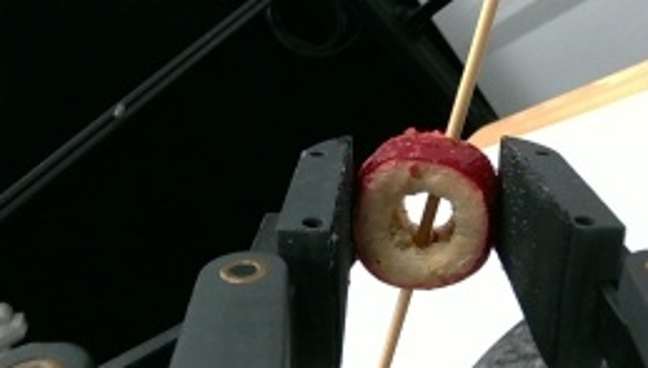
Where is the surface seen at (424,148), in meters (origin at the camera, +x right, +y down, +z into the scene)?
(0.020, -0.007, 0.108)

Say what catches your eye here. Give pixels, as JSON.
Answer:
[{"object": "thin wooden skewer", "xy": [481, 18]}, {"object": "cored red fruit", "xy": [424, 209]}]

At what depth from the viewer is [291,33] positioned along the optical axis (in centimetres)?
163.7

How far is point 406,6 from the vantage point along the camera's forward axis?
1685 mm

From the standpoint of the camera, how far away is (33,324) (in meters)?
1.240

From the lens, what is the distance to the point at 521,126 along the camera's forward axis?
563mm

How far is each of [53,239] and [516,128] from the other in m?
1.079

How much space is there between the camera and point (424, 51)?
1664 millimetres

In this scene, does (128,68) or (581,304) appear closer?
(581,304)

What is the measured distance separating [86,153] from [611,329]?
53.26 inches

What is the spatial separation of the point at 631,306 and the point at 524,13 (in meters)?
1.800

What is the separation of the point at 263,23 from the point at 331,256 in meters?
1.594

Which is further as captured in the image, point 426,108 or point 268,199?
point 426,108

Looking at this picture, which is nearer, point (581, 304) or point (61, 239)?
point (581, 304)

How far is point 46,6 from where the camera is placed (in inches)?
52.02

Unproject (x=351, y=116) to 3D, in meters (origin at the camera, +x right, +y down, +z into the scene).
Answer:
(0.089, -0.209, 1.669)

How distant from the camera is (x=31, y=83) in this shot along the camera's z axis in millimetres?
1284

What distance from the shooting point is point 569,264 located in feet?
0.236
